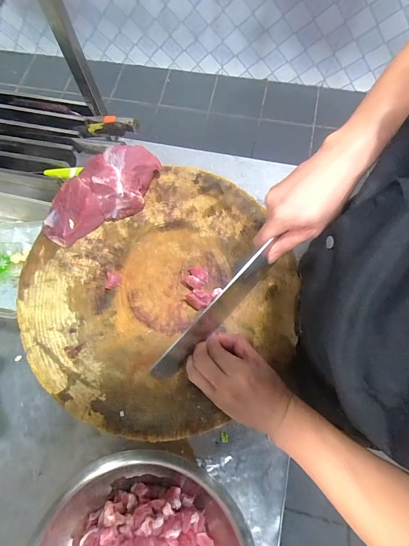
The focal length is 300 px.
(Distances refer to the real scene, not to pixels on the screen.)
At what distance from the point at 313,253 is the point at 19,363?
548 millimetres

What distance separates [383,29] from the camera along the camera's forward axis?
1.384 m

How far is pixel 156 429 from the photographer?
0.381 meters

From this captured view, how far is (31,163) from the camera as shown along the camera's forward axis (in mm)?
565

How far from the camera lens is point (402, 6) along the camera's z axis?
4.248 ft

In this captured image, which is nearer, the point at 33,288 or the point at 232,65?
the point at 33,288

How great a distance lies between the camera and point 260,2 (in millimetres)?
1459

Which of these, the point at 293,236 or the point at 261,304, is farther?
the point at 261,304

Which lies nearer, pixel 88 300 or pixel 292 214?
pixel 292 214

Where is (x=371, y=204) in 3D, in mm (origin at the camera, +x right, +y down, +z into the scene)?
(142, -58, 255)

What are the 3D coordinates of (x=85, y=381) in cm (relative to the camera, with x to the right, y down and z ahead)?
(-15.8, 14.3, 39.9)

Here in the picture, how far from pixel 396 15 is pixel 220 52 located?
0.836 m

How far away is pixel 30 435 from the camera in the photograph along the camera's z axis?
0.513m

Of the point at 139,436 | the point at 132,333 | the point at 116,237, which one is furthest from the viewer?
the point at 116,237

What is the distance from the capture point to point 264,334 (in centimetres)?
40.8

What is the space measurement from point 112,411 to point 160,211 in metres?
0.296

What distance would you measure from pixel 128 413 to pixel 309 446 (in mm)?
219

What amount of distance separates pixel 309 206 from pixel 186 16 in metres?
1.728

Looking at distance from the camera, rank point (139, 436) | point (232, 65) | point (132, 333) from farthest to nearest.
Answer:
point (232, 65)
point (132, 333)
point (139, 436)

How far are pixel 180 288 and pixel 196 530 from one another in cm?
36.2

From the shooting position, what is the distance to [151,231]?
475 mm

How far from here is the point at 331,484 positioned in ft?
0.955

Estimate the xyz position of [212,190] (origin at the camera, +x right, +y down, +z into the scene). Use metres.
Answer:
(0.014, -0.137, 0.496)
